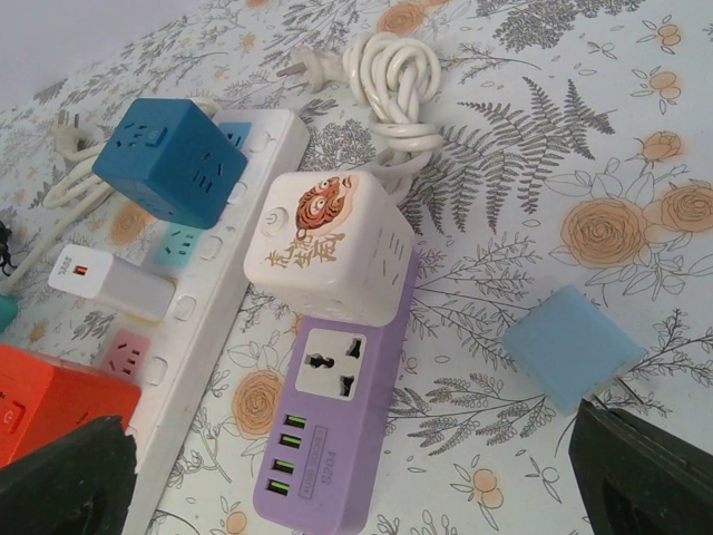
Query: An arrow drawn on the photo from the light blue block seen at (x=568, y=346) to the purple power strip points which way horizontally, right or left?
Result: left
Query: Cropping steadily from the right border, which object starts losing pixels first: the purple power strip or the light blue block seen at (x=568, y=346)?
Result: the light blue block
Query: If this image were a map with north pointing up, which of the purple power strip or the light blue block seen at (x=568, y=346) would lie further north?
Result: the light blue block
